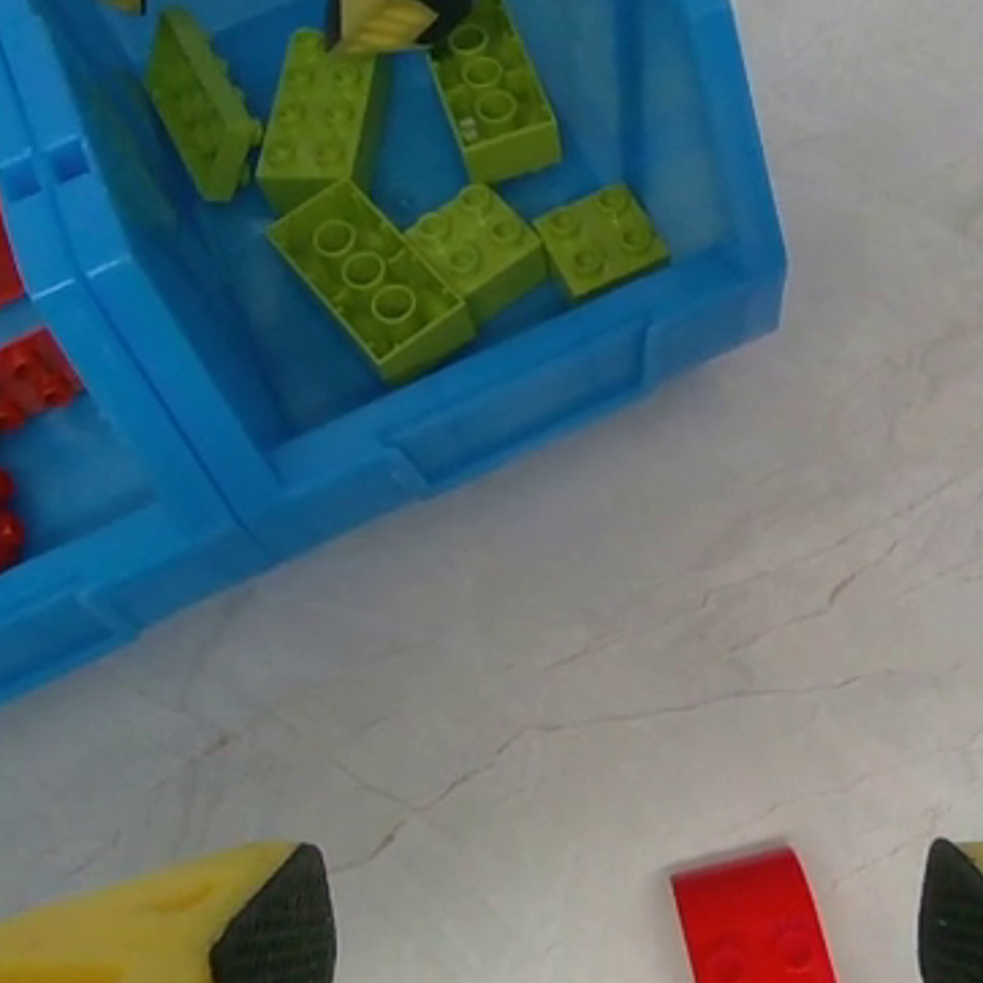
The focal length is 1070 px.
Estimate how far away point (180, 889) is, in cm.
8.0
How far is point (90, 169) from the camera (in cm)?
22.4
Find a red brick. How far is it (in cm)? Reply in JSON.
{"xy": [761, 962], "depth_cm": 24.3}
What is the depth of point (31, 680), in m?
0.269
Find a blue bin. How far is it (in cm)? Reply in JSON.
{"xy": [498, 403], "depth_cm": 26.9}
